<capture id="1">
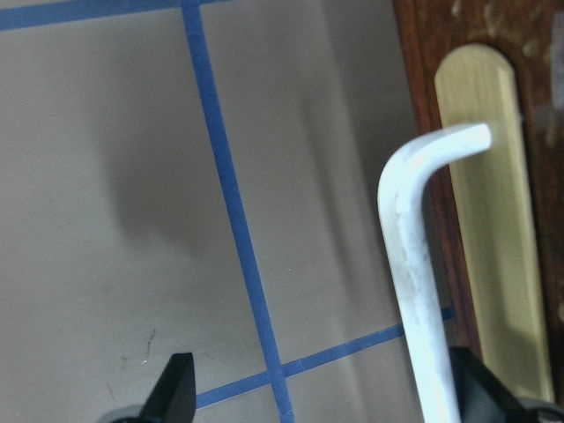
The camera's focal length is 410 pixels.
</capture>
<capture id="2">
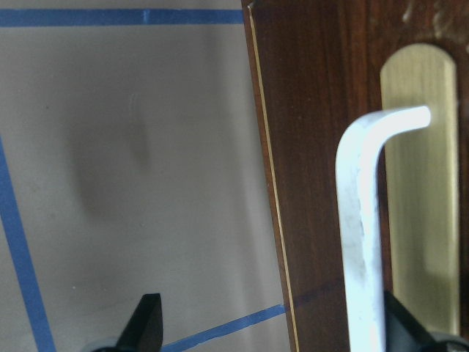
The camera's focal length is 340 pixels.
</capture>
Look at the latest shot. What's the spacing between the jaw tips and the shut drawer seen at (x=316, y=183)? About 3.0 inches.
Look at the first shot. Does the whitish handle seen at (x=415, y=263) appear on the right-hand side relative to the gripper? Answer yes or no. Yes.
